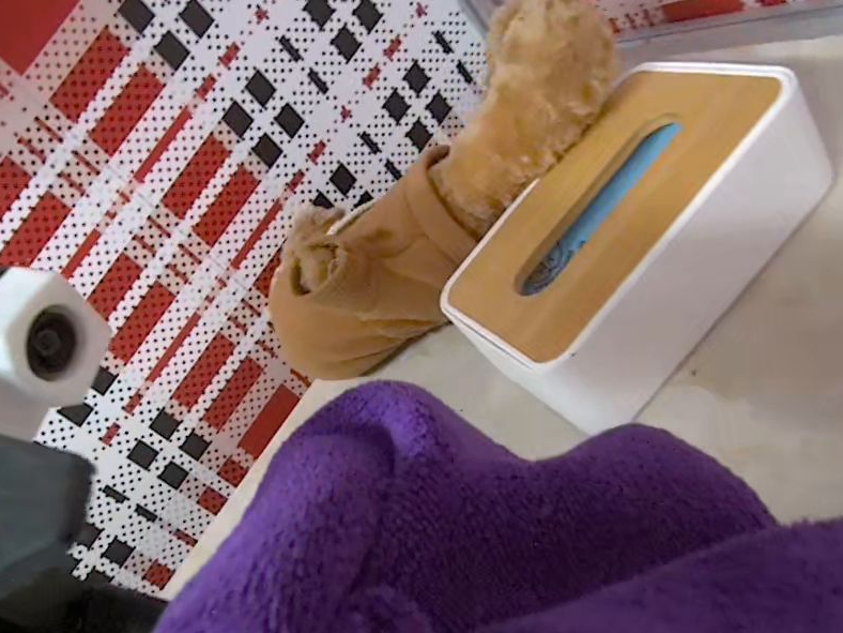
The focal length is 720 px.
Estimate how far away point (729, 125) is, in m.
0.352
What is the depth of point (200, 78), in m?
0.587
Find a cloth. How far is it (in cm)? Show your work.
Position in the image: (364, 275)
Edges: (348, 221), (410, 338)
Apparent size = √((410 - 348)² + (338 - 221)²) = 132 px
Physical size ≈ 8.9 cm
Depth = focal length × physical size / apparent size = 720 × 8.9 / 132 = 48.5 cm
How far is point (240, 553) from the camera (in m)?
0.093
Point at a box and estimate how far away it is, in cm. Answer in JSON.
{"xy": [628, 249], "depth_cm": 35.4}
